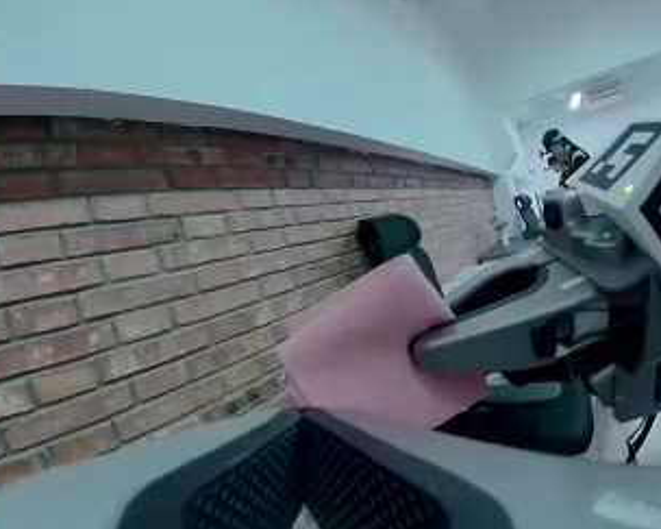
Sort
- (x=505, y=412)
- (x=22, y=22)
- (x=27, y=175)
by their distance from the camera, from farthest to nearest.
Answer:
(x=505, y=412), (x=27, y=175), (x=22, y=22)

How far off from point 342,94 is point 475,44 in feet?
9.76

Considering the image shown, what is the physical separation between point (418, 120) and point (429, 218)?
520mm

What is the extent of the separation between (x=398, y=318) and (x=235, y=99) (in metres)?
0.66

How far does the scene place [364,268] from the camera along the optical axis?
1.17m

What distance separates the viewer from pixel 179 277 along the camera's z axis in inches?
25.09

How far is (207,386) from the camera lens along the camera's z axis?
0.64 m

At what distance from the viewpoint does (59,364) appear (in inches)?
17.00

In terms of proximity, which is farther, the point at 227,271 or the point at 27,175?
the point at 227,271

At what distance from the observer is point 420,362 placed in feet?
0.59

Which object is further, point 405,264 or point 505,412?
point 505,412

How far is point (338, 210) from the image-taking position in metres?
1.11

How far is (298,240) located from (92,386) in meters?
0.64

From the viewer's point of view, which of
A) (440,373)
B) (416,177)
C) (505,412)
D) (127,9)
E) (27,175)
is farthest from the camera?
(416,177)

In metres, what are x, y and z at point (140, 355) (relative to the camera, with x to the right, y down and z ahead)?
(-0.355, 0.177, 0.546)

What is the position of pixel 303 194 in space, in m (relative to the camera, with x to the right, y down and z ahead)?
(-0.082, -0.215, 0.991)

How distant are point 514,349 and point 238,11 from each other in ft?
3.10

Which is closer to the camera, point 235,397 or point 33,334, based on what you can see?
point 33,334

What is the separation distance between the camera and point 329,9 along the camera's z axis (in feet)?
3.60

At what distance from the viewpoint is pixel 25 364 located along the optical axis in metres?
0.39

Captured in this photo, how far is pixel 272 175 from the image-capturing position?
0.90 m

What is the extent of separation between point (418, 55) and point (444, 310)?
7.347 ft

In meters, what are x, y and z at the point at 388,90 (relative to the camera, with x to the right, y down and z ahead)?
(0.266, -0.760, 1.335)
